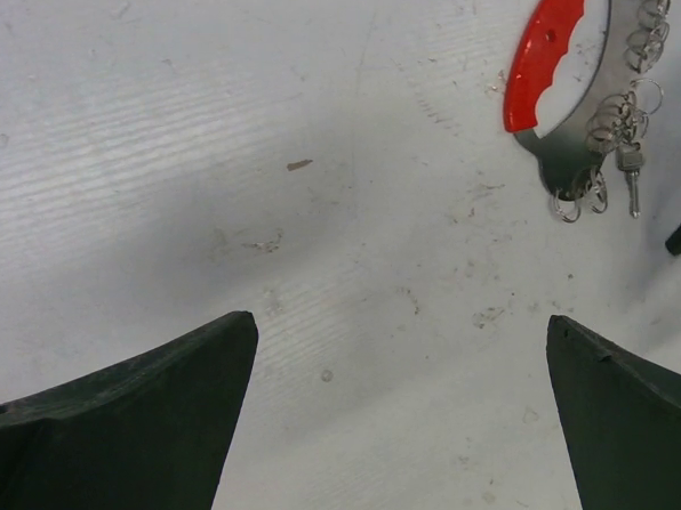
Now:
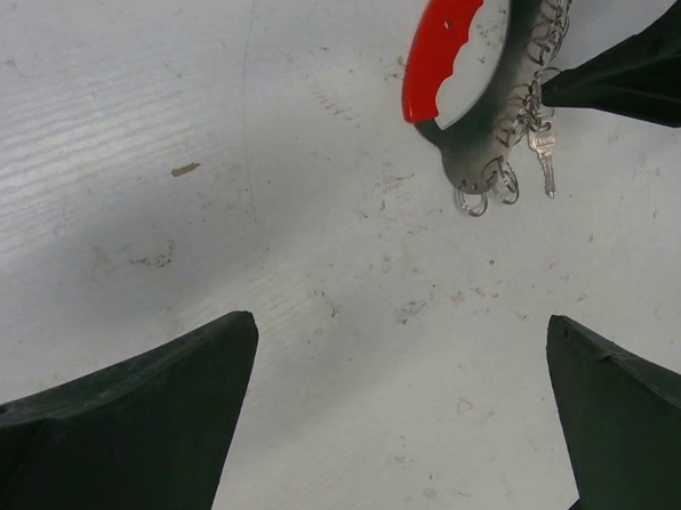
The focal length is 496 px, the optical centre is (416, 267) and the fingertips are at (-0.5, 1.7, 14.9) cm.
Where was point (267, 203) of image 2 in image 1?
[367, 201]
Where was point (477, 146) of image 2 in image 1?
[572, 154]
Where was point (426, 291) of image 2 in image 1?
[505, 298]
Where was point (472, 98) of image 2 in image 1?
[567, 110]
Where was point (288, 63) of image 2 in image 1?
[398, 72]
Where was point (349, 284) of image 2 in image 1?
[433, 285]
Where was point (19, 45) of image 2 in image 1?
[176, 46]
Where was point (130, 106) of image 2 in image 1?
[259, 104]
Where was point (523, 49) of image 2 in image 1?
[621, 58]
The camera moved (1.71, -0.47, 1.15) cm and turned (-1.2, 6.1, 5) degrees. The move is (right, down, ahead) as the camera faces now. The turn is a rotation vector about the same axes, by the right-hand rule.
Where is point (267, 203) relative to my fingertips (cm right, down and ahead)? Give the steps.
In image 1: (367, 201)
Lens distortion: small
With the camera's turn undone = (367, 201) rotated by (1.2, -6.1, -5) degrees = (307, 196)
Parallax in x = 307 - 267 = 40 px
Pixels from centre = 307 - 416 = -109 px
Depth = (focal length · move right - pixels from centre · move ahead) / parallax = (496 · 1.71 - (-109) · 1.15) / 40 = (848.16 - (-125.35)) / 40 = 973.51 / 40 = 24.3 cm
Right of the camera = (x - centre x) · depth / focal length = (267 - 416) · 24.3 / 496 = -7.3 cm
Down from the camera = (y - centre y) · depth / focal length = (203 - 267) · 24.3 / 496 = -3.1 cm
Offset = (right, down, depth) - fingertips = (-7.3, -3.1, 24.3) - (-0.5, 1.7, 14.9) = (-6.8, -4.8, 9.4) cm
Would closing now pinch that exact spot? no
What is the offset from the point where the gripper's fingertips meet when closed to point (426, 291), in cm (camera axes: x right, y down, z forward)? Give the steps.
In image 1: (505, 298)
Lens distortion: small
With the camera's turn undone = (505, 298) rotated by (1.2, -6.1, -5) degrees = (453, 282)
Parallax in x = 453 - 426 = 27 px
Pixels from centre = 453 - 416 = 37 px
Depth = (focal length · move right - pixels from centre · move ahead) / parallax = (496 · 1.71 - 37 · 1.15) / 27 = (848.16 - 42.55) / 27 = 805.61 / 27 = 29.8 cm
Right of the camera = (x - centre x) · depth / focal length = (426 - 416) · 29.8 / 496 = 0.6 cm
Down from the camera = (y - centre y) · depth / focal length = (291 - 267) · 29.8 / 496 = 1.4 cm
Offset = (right, down, depth) - fingertips = (0.6, 1.4, 29.8) - (-0.5, 1.7, 14.9) = (1.1, -0.3, 14.9) cm
Would closing now pinch that exact spot? no
